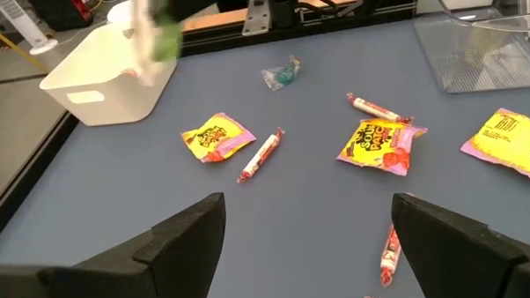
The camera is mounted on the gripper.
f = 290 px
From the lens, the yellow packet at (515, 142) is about 279 mm away.
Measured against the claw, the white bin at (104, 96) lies left.
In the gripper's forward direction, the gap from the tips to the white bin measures 317 mm.
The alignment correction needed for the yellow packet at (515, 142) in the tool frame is 218 mm right and 22 mm down.
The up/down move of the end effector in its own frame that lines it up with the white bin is 4 mm up.
